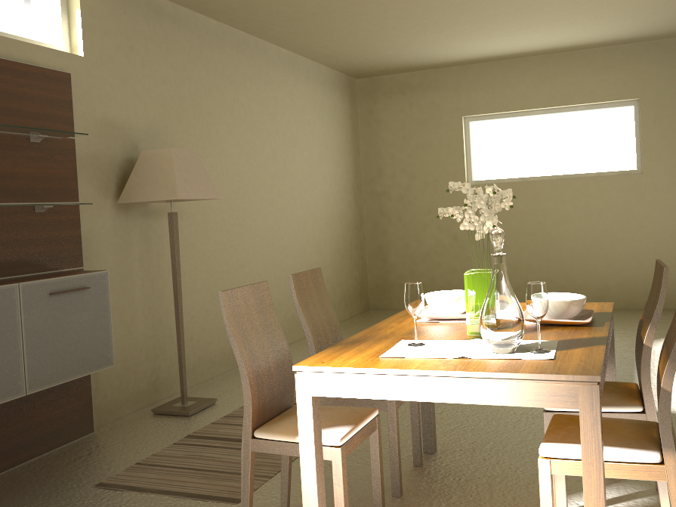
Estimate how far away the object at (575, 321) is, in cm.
281.2
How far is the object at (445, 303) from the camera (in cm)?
306.5
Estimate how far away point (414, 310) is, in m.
2.45
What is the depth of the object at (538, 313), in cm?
226.2
